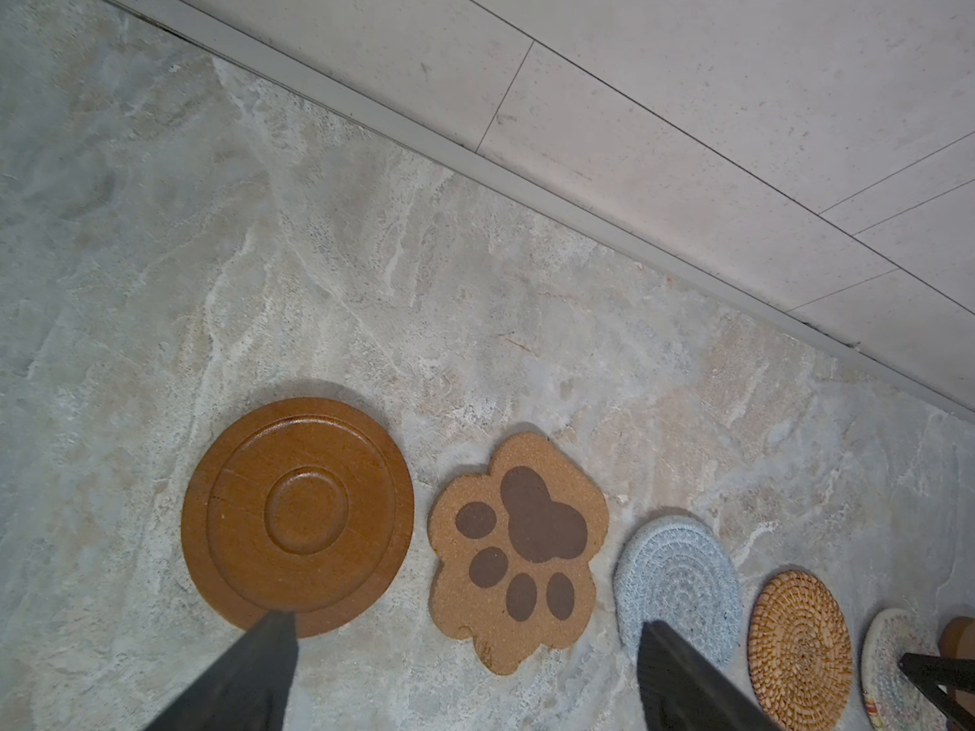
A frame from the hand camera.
Q1. If the robot was trying to centre the blue-grey knit round coaster at <674, 570>, did its aim overshoot to the right?
A1. no

Q2. To tow the brown disc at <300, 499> further from the centre of the photo, which side of it should the rope be tied to, right or left?
A2. left

Q3. Facing the same way as the lens, would the brown disc be off to your right or left?
A3. left

